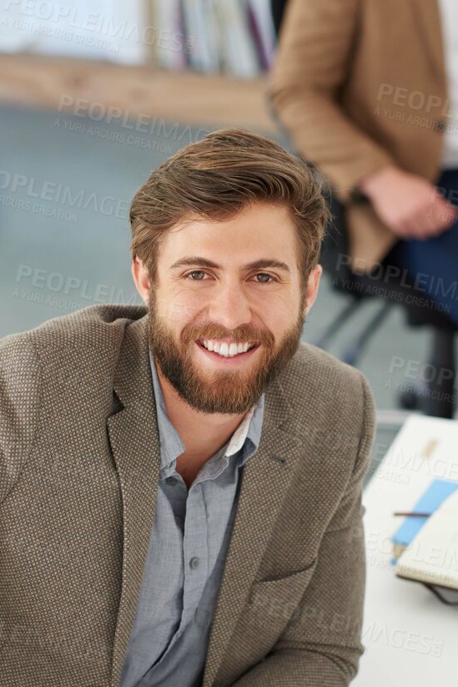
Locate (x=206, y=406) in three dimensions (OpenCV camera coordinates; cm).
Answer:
(-2, 7, 156)

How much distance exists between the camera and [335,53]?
129 inches

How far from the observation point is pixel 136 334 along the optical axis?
1608mm

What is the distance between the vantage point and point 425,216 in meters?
3.13

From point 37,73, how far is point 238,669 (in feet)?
13.1

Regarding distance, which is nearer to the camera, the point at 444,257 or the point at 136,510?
the point at 136,510

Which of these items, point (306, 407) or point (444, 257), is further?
point (444, 257)

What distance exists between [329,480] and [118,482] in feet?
0.84

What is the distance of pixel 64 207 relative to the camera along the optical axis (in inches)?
183

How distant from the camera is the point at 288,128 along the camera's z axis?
327cm

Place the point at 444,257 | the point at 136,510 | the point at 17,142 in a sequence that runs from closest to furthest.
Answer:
the point at 136,510
the point at 444,257
the point at 17,142

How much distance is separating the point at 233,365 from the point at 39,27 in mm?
3989

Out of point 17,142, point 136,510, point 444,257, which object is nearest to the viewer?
point 136,510

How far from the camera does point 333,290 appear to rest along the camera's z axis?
332 cm

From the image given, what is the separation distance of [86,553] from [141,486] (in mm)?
91

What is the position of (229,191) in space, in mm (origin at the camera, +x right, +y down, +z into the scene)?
(1, -159, 1521)

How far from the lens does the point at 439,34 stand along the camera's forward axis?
3.30m

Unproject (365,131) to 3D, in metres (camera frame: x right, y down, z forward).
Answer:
(0.32, -0.49, 3.36)

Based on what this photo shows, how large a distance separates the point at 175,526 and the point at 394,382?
89.3 inches

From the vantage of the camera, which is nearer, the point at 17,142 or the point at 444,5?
the point at 444,5

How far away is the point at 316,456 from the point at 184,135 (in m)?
3.67

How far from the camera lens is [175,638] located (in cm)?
160

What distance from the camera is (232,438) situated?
160cm
